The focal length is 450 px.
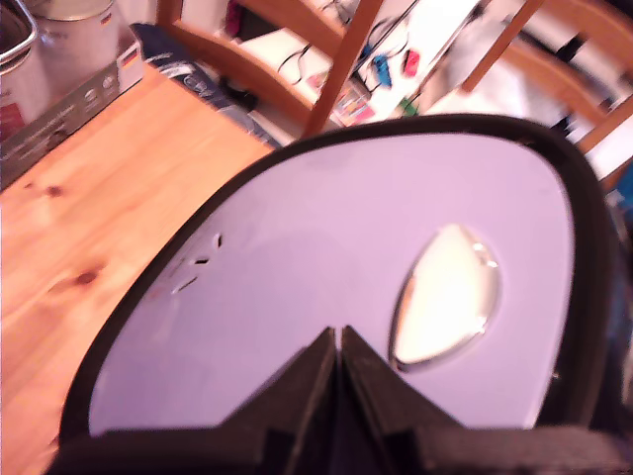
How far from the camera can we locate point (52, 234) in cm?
43.8

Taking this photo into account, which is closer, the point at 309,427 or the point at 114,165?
the point at 309,427

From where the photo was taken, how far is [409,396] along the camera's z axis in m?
0.089

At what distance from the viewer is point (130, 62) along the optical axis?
531mm

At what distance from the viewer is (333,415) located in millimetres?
114

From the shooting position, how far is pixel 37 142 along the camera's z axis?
0.457 metres

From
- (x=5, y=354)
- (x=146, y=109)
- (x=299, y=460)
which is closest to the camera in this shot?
(x=299, y=460)

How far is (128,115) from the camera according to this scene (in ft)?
1.757

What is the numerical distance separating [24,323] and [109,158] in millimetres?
196

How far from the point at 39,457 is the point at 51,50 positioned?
0.361 m

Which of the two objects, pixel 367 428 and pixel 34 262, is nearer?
pixel 367 428

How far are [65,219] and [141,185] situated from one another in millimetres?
83

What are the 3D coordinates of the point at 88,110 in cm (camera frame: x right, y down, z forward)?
(-26.0, -14.1, 50.6)

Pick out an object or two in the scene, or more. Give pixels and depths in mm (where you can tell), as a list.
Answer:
- wooden table [89, 229]: 453 mm
- shiny oval inset [445, 297]

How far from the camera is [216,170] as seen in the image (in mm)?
535

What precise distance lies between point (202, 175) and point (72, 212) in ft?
0.460

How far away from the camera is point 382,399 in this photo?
0.088m

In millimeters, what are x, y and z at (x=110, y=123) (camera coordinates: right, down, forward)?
(-243, -131, 522)
